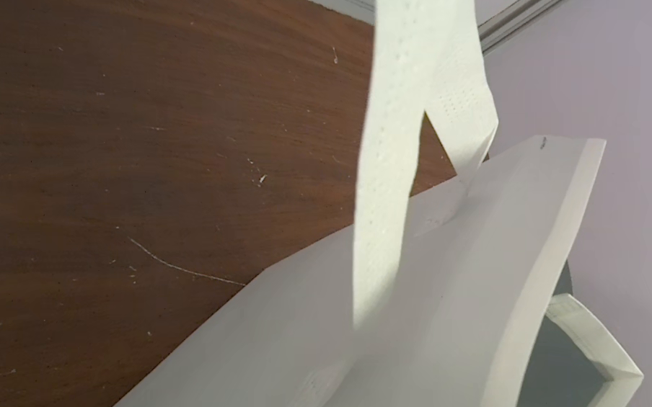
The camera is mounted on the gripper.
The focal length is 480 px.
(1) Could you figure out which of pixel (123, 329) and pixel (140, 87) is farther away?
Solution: pixel (140, 87)
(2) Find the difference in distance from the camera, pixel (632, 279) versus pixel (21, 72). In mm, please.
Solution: 227 mm
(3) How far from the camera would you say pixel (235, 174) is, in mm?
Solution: 453 mm
